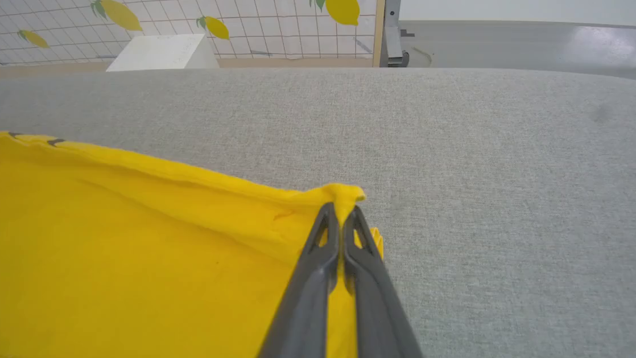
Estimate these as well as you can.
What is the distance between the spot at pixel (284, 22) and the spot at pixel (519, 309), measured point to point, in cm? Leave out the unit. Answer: 77.7
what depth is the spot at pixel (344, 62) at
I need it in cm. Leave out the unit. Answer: 79.9
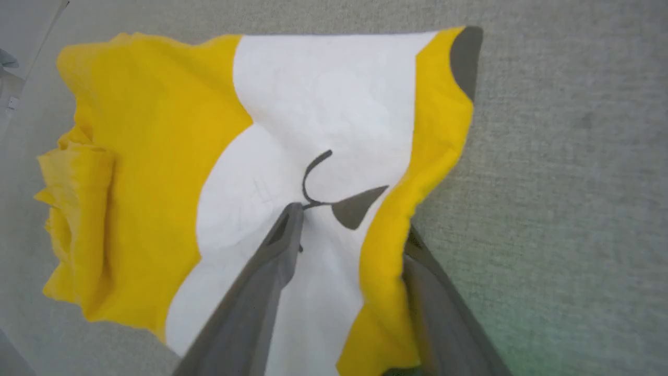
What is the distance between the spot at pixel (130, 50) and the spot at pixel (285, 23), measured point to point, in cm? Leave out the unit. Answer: 9.1
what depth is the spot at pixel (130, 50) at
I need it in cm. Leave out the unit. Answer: 14.2
